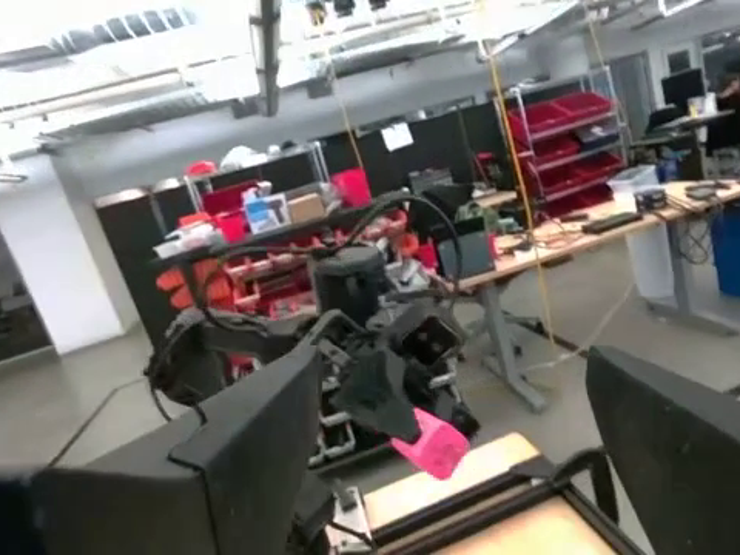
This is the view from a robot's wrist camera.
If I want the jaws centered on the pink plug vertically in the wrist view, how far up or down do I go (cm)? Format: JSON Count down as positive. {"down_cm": 17.7}
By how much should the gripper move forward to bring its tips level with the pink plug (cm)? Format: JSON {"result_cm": 18.9}
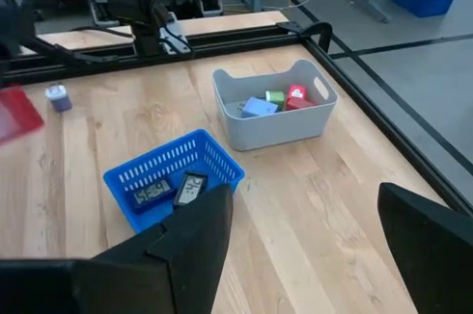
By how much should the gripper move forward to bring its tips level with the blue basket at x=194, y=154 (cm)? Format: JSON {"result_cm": 35.4}
